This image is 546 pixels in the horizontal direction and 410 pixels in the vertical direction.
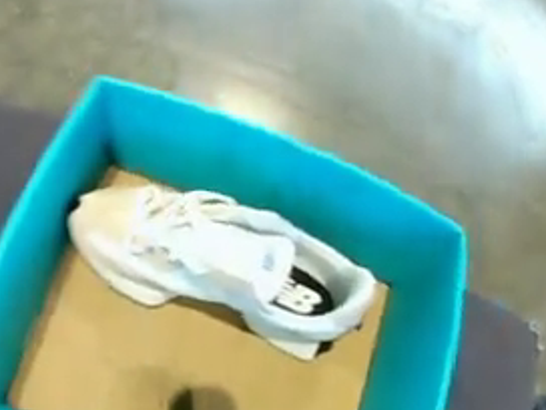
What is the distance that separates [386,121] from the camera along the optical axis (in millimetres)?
1839

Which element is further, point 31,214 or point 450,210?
point 450,210

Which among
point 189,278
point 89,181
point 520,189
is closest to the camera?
point 189,278

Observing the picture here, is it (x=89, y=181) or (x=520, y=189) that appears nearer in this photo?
(x=89, y=181)

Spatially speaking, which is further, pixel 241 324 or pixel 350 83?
pixel 350 83

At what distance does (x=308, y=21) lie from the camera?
2.03m

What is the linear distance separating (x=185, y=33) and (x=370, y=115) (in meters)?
0.85

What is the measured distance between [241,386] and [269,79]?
4.978 ft

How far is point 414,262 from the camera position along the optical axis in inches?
17.54

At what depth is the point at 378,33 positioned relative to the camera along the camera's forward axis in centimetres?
218.8

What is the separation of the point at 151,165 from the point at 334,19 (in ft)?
6.56

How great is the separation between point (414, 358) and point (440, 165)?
162.5cm

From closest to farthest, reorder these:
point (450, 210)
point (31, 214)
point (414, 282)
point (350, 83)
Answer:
point (31, 214)
point (414, 282)
point (450, 210)
point (350, 83)

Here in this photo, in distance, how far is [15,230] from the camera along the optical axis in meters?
0.26

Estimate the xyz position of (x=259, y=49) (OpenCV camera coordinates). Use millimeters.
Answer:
(-31, -702, 1809)

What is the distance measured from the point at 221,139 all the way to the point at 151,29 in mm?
1562

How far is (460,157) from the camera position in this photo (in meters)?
1.92

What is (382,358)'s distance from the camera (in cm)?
43.0

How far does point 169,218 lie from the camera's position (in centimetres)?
34.7

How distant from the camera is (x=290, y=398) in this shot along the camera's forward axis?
40.0 cm

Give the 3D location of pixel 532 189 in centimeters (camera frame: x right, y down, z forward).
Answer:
(145.7, -19.2, 206.8)

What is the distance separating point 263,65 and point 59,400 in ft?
5.40

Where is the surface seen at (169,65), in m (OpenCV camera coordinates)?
(-0.381, -0.578, 1.609)
